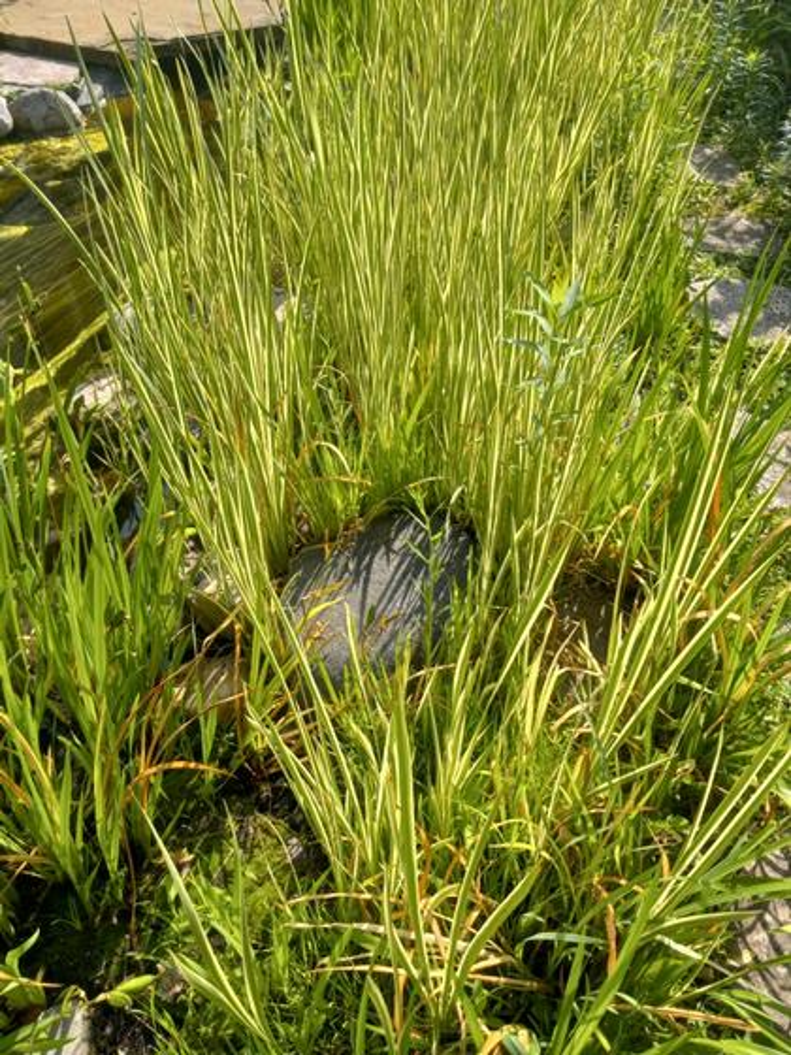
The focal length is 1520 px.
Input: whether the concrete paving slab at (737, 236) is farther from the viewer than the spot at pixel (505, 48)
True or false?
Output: true
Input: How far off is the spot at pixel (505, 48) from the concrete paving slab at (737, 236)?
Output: Roughly 1.01 metres.
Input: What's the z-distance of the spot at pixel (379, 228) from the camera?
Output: 3.22 metres.
